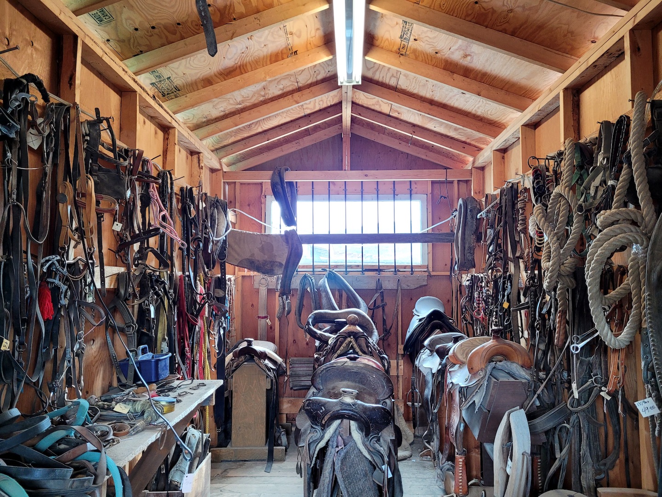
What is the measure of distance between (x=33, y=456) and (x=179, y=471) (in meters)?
1.75

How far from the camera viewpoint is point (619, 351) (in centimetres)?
224

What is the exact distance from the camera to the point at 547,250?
2.65 m

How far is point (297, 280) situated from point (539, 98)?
333 cm

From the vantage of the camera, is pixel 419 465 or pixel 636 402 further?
pixel 419 465

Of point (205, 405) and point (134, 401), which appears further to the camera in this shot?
point (205, 405)

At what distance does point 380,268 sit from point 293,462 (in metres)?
2.44

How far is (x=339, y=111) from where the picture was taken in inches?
211

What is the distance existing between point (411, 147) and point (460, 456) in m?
3.89

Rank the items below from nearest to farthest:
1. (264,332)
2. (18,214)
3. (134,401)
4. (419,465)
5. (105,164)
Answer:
1. (18,214)
2. (134,401)
3. (105,164)
4. (419,465)
5. (264,332)

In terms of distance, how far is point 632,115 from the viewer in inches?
80.1

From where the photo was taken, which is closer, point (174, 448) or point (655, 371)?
point (655, 371)

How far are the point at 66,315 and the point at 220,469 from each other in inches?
106

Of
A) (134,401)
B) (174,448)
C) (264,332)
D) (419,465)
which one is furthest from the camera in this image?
(264,332)

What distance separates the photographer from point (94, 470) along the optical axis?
145 cm

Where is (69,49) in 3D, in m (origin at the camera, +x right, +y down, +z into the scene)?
(-1.32, -1.01, 2.22)

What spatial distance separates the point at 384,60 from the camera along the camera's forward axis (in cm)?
381

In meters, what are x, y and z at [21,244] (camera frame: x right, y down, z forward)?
(-1.22, -0.02, 1.74)

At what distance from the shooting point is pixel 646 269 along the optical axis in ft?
6.05

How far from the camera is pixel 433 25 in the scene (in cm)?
303

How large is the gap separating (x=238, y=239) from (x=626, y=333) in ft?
10.6

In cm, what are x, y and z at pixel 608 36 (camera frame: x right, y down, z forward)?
(152, -116, 241)

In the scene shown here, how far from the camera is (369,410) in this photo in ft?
7.39
